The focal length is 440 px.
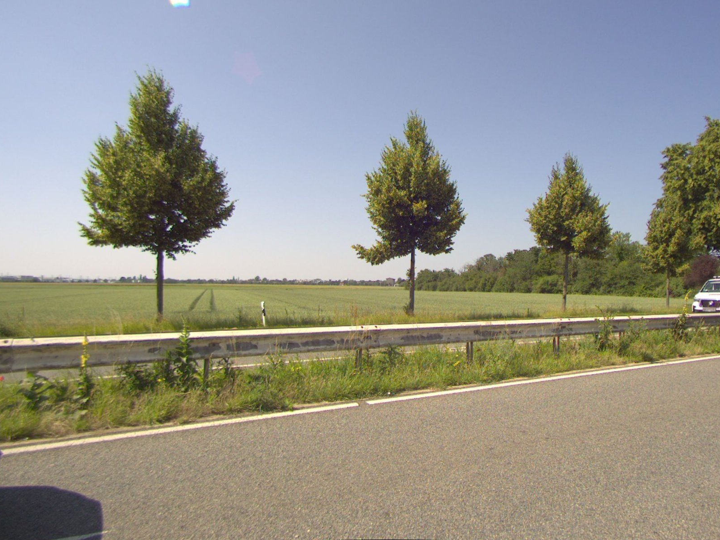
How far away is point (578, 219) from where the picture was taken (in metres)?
26.7

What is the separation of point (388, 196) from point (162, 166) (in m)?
10.6

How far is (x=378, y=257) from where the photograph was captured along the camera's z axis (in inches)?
913

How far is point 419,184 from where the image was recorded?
22.3m

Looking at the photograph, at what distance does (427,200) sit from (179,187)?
38.1 feet

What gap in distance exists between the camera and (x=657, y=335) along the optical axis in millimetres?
8462

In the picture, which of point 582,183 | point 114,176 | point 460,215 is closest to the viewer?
point 114,176

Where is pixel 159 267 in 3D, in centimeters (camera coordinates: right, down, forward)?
(-826, -9, 1902)

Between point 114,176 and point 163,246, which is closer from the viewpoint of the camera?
point 114,176

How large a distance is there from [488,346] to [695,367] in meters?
3.66

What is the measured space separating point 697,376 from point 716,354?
2391 millimetres

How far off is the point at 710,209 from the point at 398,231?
102ft

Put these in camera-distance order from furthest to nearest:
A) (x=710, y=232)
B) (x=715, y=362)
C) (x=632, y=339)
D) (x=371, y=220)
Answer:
(x=710, y=232) > (x=371, y=220) > (x=632, y=339) > (x=715, y=362)

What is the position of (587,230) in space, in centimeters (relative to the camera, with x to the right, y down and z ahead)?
(1417, -236, 2661)

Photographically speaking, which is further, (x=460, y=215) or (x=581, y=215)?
(x=581, y=215)

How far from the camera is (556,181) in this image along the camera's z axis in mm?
28708

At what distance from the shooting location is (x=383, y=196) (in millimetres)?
22978

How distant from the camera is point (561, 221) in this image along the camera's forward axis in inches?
1100

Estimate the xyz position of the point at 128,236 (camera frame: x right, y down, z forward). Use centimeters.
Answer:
(-896, -124, 1795)

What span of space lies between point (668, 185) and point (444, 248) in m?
29.9

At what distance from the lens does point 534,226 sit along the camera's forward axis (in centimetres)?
2892

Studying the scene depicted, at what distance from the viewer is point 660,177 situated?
42935 millimetres
